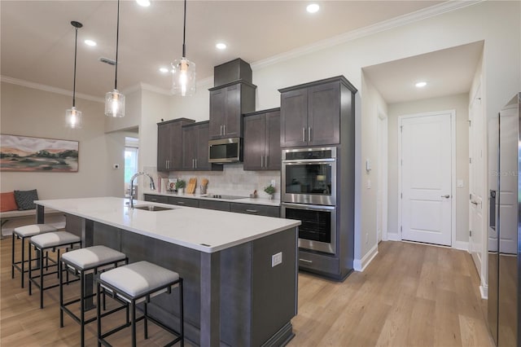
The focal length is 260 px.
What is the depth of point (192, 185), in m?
5.39
